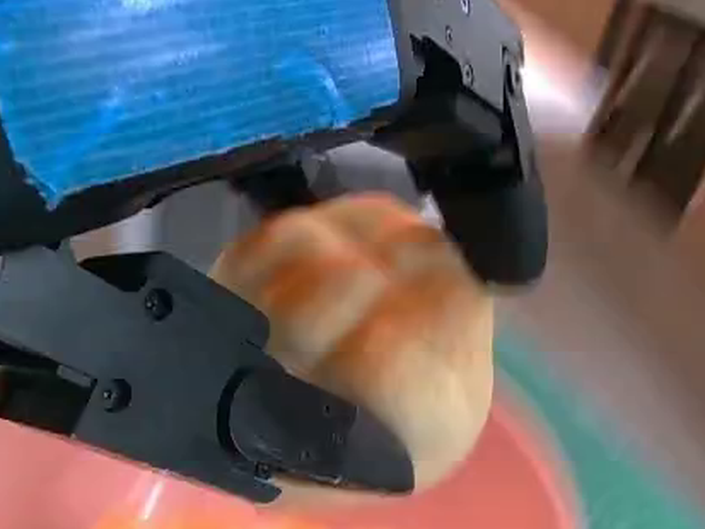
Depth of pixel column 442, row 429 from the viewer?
5.1 in

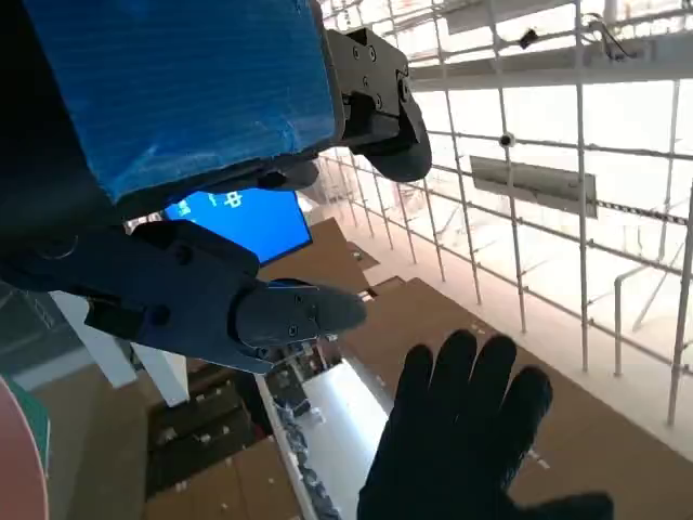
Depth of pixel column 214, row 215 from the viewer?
41.7 in

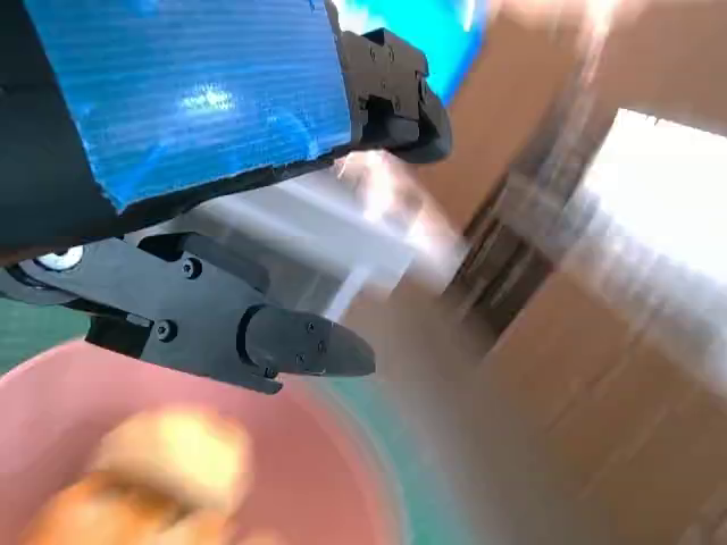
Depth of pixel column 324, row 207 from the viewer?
35.9 in

